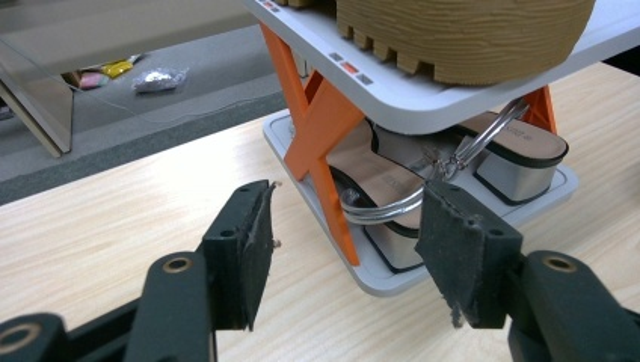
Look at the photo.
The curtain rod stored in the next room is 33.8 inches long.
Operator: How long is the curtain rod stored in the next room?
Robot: 33.8 inches
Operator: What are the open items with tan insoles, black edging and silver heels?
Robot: A pair of sandals
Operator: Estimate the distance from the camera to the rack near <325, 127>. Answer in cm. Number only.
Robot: 20.8
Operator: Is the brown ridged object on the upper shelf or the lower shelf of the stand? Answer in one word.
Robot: Upper
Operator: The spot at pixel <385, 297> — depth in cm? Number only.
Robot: 25.6
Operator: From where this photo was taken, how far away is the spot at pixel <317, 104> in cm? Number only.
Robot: 20.4
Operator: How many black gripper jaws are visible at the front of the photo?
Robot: There are two black gripper jaws.
